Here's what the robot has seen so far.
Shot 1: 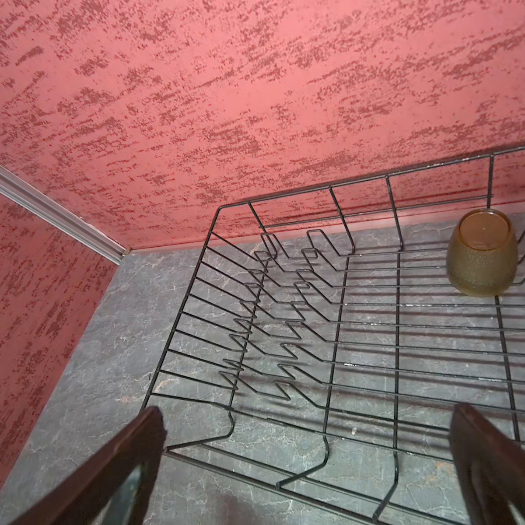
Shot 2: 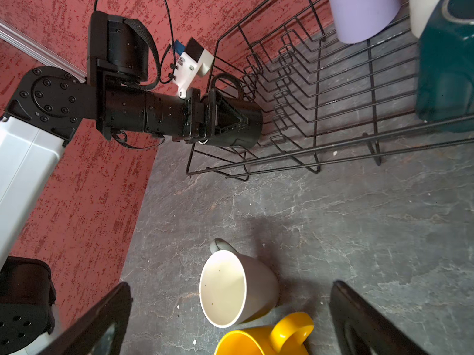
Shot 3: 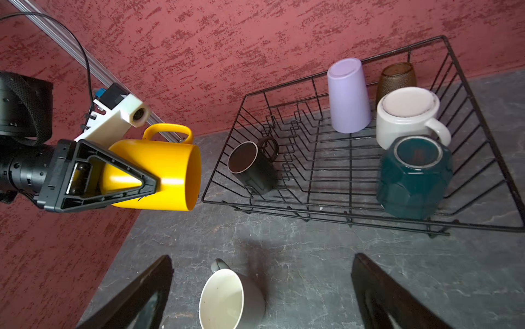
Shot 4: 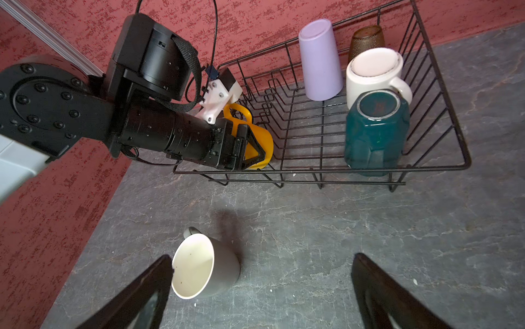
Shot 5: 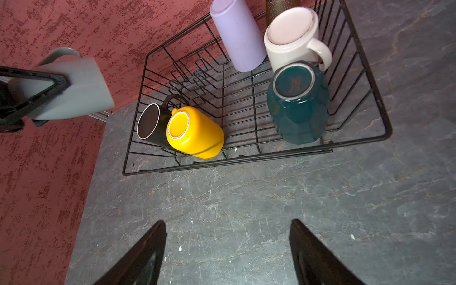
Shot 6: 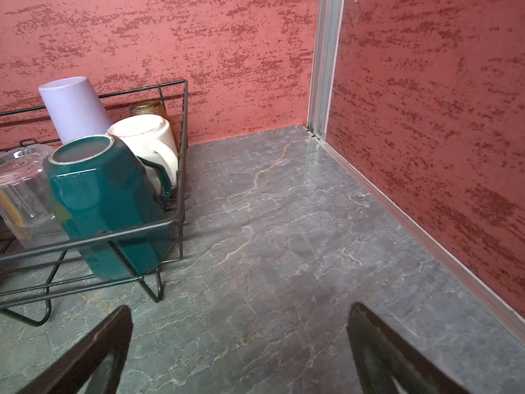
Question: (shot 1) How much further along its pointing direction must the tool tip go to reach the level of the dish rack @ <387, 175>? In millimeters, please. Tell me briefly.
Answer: 312 millimetres ahead.

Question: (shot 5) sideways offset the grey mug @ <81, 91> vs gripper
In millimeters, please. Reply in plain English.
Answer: 209 millimetres to the left to line up with the grey mug @ <81, 91>.

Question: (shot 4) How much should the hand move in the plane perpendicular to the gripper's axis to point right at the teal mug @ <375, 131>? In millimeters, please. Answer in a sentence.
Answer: Adjust 146 millimetres to the right and 14 millimetres up.

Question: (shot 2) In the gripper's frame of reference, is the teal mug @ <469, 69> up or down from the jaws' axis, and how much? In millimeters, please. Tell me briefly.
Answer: Around 86 millimetres up, I think.

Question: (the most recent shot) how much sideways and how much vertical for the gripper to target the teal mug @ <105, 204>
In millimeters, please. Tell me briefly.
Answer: 96 millimetres to the left and 4 millimetres up.

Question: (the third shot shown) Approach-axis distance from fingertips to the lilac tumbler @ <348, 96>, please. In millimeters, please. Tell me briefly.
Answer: Roughly 313 millimetres.

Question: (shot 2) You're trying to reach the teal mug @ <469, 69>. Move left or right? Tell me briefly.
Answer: Right, that's it.

